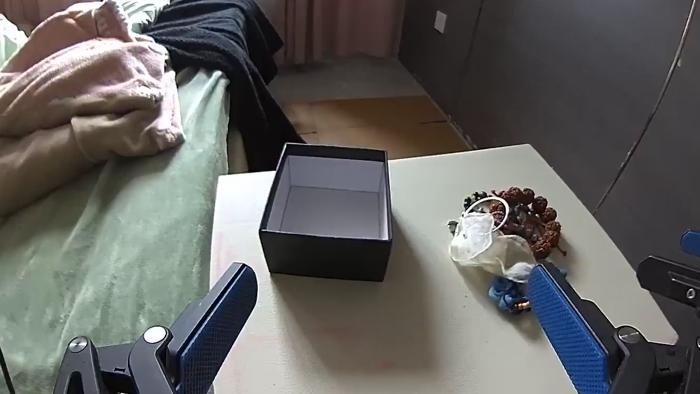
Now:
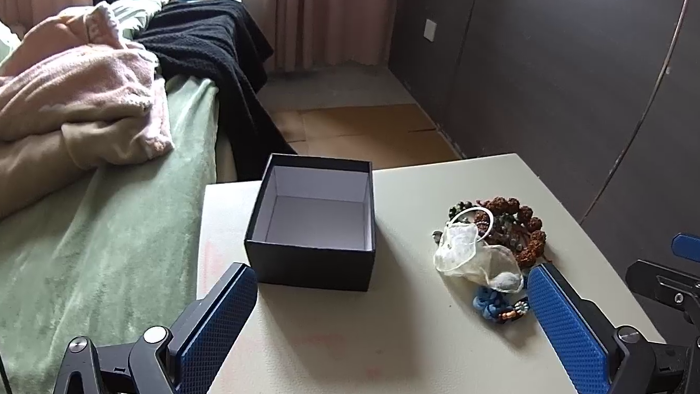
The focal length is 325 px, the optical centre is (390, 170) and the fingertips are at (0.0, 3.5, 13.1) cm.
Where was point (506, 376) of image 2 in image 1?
[521, 369]
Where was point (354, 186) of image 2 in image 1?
[369, 176]
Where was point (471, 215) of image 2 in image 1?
[487, 205]
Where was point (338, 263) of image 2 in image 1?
[354, 252]
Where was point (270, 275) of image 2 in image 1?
[285, 265]
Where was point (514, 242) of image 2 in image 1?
[529, 232]
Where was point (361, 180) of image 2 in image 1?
[376, 169]
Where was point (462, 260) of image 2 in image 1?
[478, 250]
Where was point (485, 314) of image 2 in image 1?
[501, 304]
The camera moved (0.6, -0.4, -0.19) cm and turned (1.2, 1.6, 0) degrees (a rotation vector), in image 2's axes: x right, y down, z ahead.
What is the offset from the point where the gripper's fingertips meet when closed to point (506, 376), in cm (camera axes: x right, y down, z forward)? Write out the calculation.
Match in image 1: (521, 369)
Lens distortion: too large to triangulate
Estimated depth ≈ 21.9 cm
Right of the camera ≈ 9.7 cm
Down from the camera ≈ 17.3 cm
Offset = (right, down, depth) - fingertips = (9.7, 17.3, 21.9) - (0.0, 3.5, 13.1) = (9.7, 13.8, 8.8) cm
Is that point where the fingertips would close? no
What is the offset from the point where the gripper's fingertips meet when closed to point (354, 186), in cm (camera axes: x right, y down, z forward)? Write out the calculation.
Match in image 1: (369, 176)
Lens distortion: small
Without the rotation = (369, 176) rotated by (-1.2, -1.6, 0) degrees = (360, 183)
Shift in x = 360 - 354 = 6 px, too small to triangulate
Estimated depth ≈ 34.0 cm
Right of the camera = (x - centre x) × depth / focal length = (354 - 390) × 34.0 / 325 = -3.8 cm
Down from the camera = (y - centre y) × depth / focal length = (186 - 170) × 34.0 / 325 = 1.7 cm
Offset = (right, down, depth) - fingertips = (-3.8, 1.7, 34.0) - (0.0, 3.5, 13.1) = (-3.8, -1.8, 20.9) cm
Is that point where the fingertips would close? no
